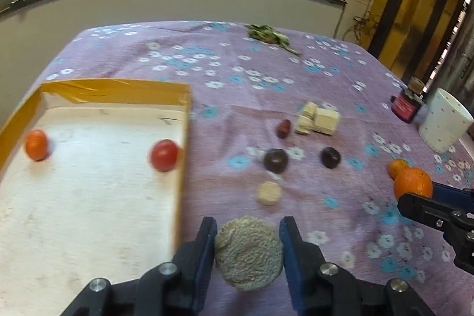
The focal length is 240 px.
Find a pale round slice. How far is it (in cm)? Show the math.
Position in the image: (268, 193)
Edges: (256, 192), (281, 195)
Span in pixels = √((281 − 256)² + (195 − 192)²) = 25 px
Actual span ≈ 2.4 cm
Depth = focal length × actual span / span in pixels = 240 × 2.4 / 25 = 23.0 cm
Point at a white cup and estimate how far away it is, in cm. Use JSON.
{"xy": [447, 121], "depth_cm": 31.6}
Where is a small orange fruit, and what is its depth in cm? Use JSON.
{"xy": [415, 181], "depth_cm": 14.4}
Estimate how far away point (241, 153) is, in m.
0.263
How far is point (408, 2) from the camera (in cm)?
94.2
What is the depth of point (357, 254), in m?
0.203
